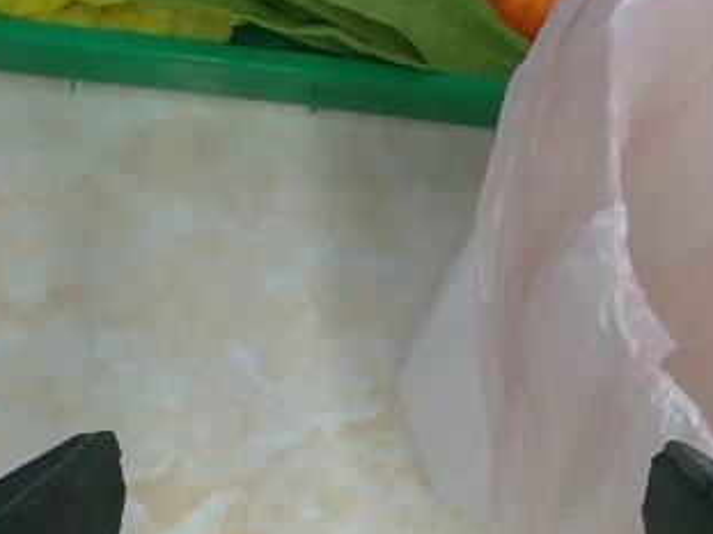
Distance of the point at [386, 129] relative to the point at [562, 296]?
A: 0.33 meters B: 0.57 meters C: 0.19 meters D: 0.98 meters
A: 0.33 meters
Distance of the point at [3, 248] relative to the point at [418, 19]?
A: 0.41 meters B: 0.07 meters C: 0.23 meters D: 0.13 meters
C: 0.23 meters
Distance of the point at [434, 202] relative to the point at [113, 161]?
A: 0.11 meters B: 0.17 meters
B: 0.17 meters
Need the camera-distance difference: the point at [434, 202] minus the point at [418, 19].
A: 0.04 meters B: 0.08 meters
B: 0.08 meters
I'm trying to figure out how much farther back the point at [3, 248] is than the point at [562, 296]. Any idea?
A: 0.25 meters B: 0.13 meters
A: 0.25 meters
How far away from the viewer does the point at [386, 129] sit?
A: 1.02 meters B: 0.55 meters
B: 0.55 meters
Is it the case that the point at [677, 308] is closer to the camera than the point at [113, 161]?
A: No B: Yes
B: Yes
